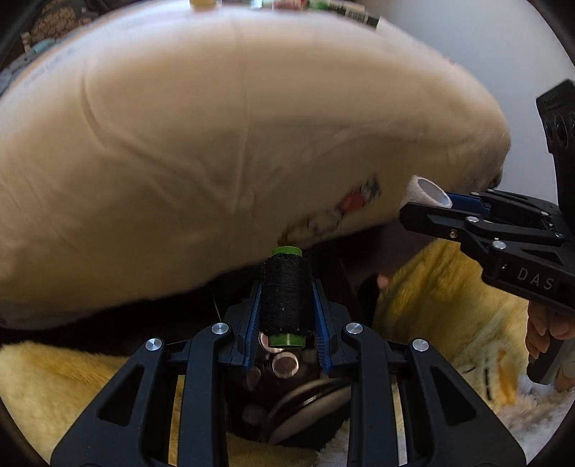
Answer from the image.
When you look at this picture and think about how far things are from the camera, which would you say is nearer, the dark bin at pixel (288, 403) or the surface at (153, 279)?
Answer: Pretty sure it's the surface at (153, 279).
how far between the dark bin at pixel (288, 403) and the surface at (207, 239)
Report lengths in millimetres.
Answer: The distance is about 372mm.
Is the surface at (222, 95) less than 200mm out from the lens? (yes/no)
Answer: yes
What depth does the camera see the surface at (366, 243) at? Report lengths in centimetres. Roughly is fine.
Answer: About 61cm from the camera.
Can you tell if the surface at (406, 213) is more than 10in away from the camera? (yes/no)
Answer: no
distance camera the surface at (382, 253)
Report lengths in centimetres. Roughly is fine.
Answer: Around 61cm.
